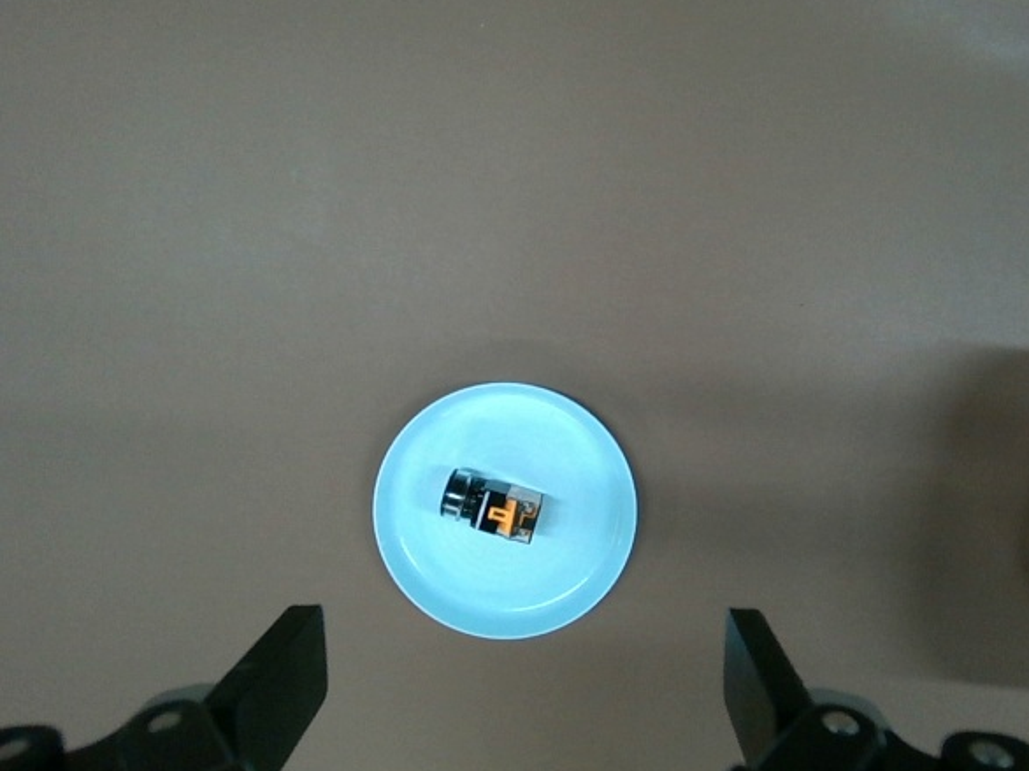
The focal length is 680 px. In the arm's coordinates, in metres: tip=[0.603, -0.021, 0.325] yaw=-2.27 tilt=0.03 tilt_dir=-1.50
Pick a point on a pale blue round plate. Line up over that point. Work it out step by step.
Pale blue round plate: pixel (589, 566)
Going straight down, the gripper lands at: (543, 446)
Gap right in the image ~ 0.032 m
Gap up in the image ~ -0.089 m
Image right, in the arm's axes = (cos(yaw), sin(yaw)) = (cos(-2.27), sin(-2.27)) = (-0.644, -0.765)
Image up, in the arm's axes = (-sin(yaw), cos(yaw)) = (0.765, -0.644)
Move = gap right * image right + gap up * image up = 0.032 * (-0.644, -0.765) + (-0.089) * (0.765, -0.644) = (-0.089, 0.033) m
Target = tip + move = (0.603, -0.021) + (-0.089, 0.033) = (0.514, 0.012) m
Distance to move = sqrt((-0.089)**2 + 0.033**2) = 0.095 m
Lined up to begin with (within 0.02 m)? 0.095 >= 0.02, so no
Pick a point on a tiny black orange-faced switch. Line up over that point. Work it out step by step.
Tiny black orange-faced switch: pixel (490, 506)
Going straight down, the gripper lands at: (543, 446)
Gap right in the image ~ -0.036 m
Gap up in the image ~ -0.035 m
Image right, in the arm's axes = (cos(yaw), sin(yaw)) = (cos(-2.27), sin(-2.27)) = (-0.644, -0.765)
Image up, in the arm's axes = (-sin(yaw), cos(yaw)) = (0.765, -0.644)
Move = gap right * image right + gap up * image up = -0.036 * (-0.644, -0.765) + (-0.035) * (0.765, -0.644) = (-0.004, 0.050) m
Target = tip + move = (0.603, -0.021) + (-0.004, 0.050) = (0.599, 0.029) m
Distance to move = sqrt((-0.004)**2 + 0.050**2) = 0.050 m
Lined up to begin with (within 0.02 m)? 0.050 >= 0.02, so no
